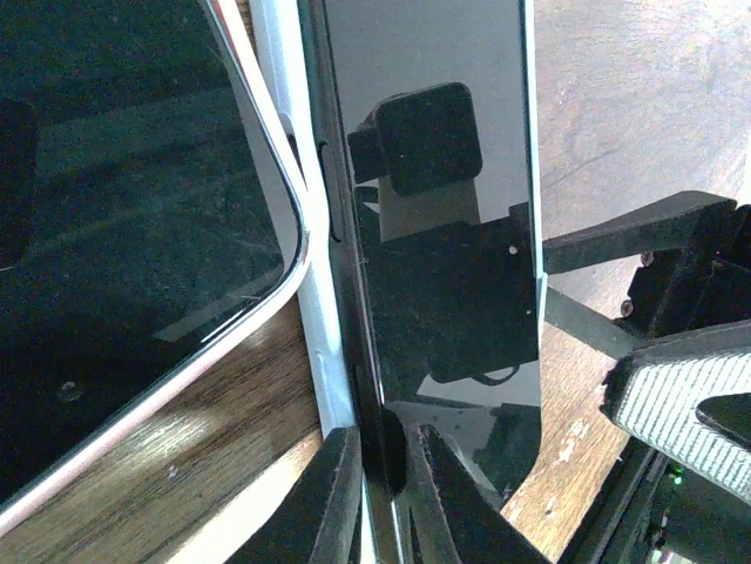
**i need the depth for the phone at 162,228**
Its depth is about 0.070 m.

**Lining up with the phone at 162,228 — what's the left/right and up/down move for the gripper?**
About 0.034 m to the left and 0.050 m up.

